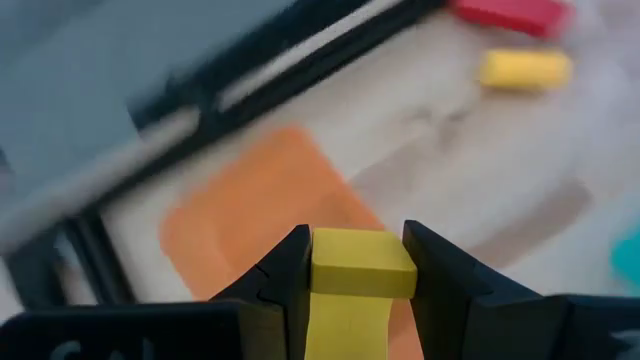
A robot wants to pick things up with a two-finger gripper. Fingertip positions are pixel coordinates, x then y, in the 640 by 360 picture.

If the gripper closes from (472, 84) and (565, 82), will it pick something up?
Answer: Yes

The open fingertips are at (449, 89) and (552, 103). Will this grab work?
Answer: No

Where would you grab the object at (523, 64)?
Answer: [[474, 66], [561, 85]]

